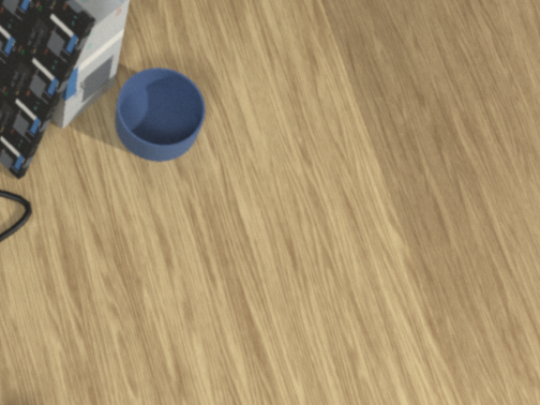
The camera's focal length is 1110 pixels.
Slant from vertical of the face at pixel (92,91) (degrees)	0°
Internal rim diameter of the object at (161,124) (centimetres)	8cm
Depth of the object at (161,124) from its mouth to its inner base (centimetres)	3cm
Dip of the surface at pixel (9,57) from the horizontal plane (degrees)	69°
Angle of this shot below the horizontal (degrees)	64°
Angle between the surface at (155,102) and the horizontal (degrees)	0°
